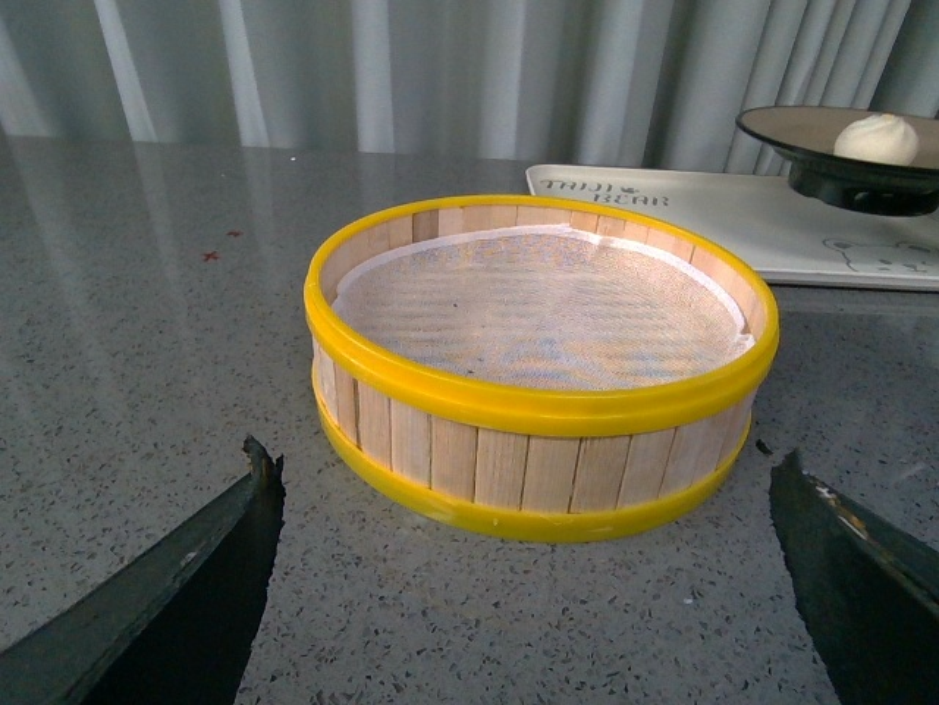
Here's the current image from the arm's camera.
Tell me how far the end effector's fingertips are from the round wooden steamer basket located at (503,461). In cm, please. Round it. The distance separating the round wooden steamer basket from the fingertips is 10 cm.
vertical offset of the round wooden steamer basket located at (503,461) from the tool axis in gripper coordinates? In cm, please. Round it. The TCP, moving up or down in gripper coordinates to center on the round wooden steamer basket located at (503,461), needs to go 6 cm down.
